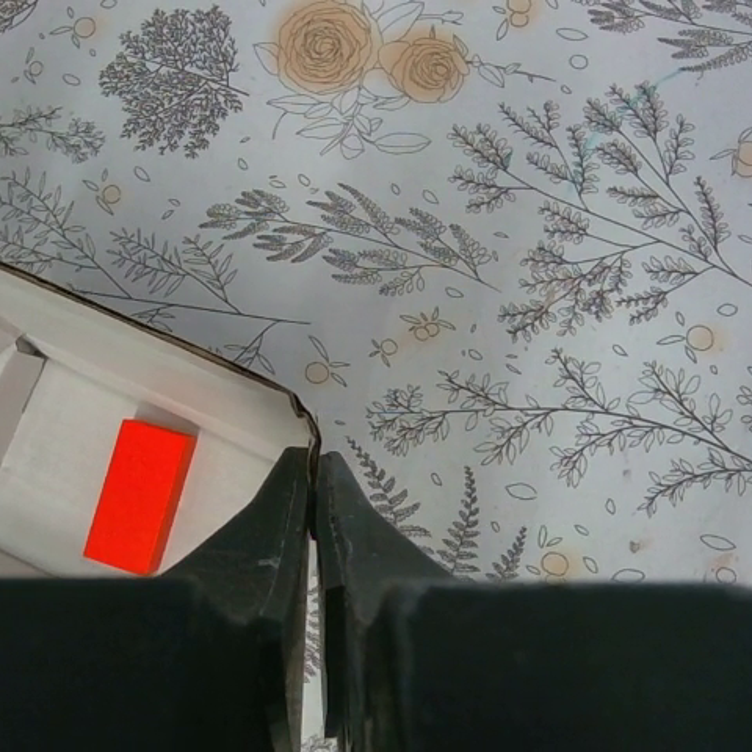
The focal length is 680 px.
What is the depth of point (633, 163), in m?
0.244
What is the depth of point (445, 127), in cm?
25.3
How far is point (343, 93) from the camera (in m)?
0.258
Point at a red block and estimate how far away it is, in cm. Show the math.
Position in the image: (151, 455)
Endpoints: (104, 487), (174, 508)
Span in the image = sqrt((174 - 104)^2 + (508 - 487)^2) = 73 px
Physical span: about 2.6 cm
Distance from the camera = focal length * physical span / span in the image = 680 * 2.6 / 73 = 24.2 cm
